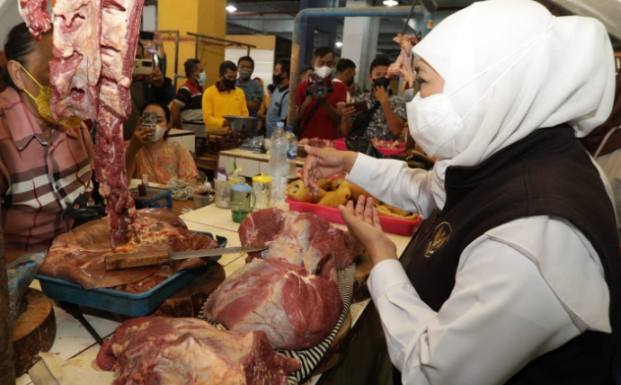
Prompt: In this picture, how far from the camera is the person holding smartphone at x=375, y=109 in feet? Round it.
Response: 12

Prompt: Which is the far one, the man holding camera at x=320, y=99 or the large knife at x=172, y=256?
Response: man holding camera

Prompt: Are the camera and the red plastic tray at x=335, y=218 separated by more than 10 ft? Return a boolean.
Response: false

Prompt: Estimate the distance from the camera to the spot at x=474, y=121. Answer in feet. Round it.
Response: 4

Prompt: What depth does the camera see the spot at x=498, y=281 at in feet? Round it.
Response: 3

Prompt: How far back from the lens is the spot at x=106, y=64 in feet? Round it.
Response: 4

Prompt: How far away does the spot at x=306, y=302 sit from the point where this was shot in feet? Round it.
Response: 4

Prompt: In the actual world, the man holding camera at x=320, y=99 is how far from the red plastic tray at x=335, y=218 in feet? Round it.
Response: 6

